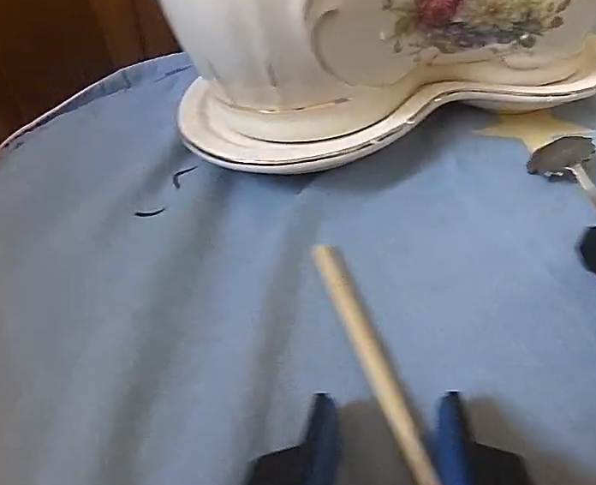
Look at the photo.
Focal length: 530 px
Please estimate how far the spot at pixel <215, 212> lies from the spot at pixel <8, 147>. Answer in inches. It comes to 5.6 in.
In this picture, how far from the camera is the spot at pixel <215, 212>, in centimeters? I'd estimate 18.3 cm.
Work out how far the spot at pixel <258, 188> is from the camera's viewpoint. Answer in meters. Roughly 0.189 m from the viewpoint.
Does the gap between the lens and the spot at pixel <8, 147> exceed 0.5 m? no
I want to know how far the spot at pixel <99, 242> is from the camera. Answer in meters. About 0.179 m.
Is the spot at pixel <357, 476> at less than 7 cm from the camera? no
